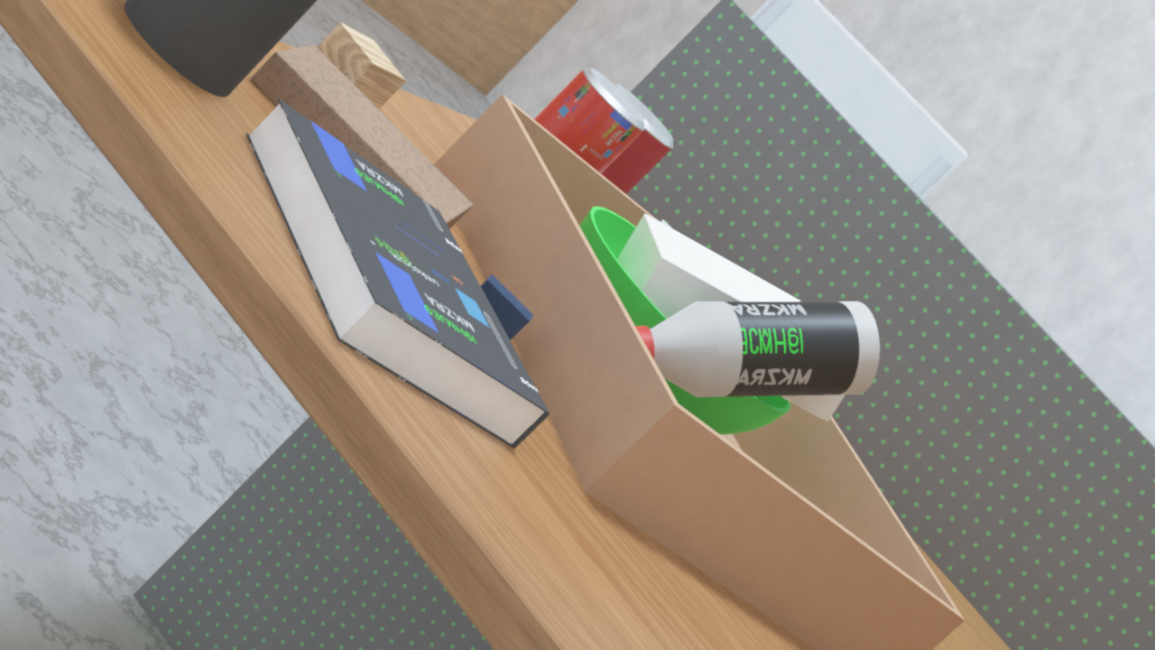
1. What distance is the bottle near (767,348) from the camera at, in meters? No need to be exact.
1.4 m
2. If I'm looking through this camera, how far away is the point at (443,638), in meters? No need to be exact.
2.1 m
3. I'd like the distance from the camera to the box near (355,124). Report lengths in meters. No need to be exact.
1.4 m
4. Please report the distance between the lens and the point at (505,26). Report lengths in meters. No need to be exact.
5.5 m
